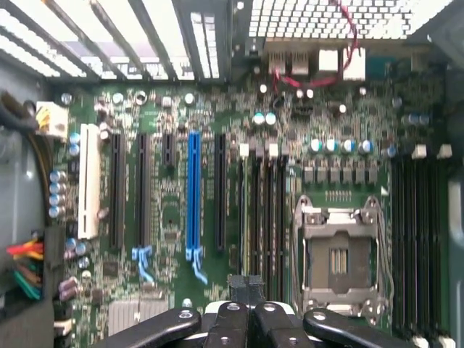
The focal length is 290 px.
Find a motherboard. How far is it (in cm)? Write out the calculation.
Location: (200, 185)
Endpoints: (66, 217), (391, 202)
Apparent size = sqrt((391 - 66)^2 + (217 - 202)^2) = 325 px
Real size: about 26.3 cm
Distance from the camera = focal length * real size / apparent size = 290 * 26.3 / 325 = 23.5 cm
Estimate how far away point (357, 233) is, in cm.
22.2
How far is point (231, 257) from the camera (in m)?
0.228
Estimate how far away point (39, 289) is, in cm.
20.2
